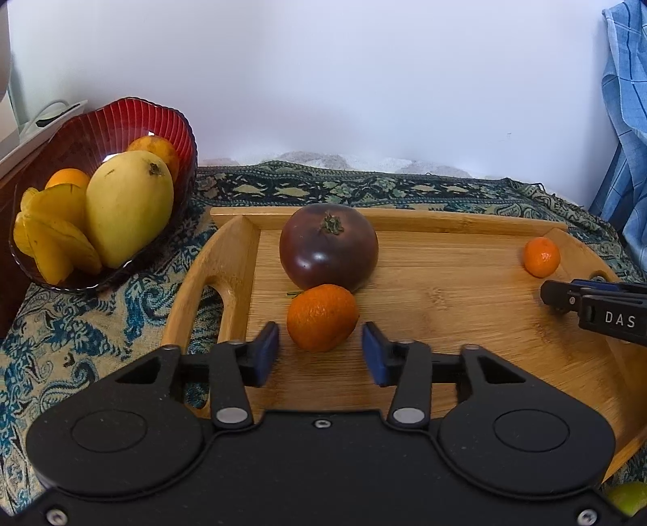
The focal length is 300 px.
Q1. Consider the dark tomato at <328, 248>. Is the mango to its right or its left in the image?
A1. Left.

Q2. If the robot picked up the mango and carried it over to the wooden tray at <464, 299>, would it move up or down in the image?
A2. Down.

Q3. which direction does the patterned cloth at <101, 323> need to be dragged to reach the dark tomato at <328, 248>, right or left?
A3. Right.

Q4. The red bowl at <161, 121> is the goal: which vertical direction on screen gets the patterned cloth at <101, 323> there?
A4. Up.

Q5. Relative to the patterned cloth at <101, 323>, tell me if the mandarin is right or left in the image.
A5. Right.

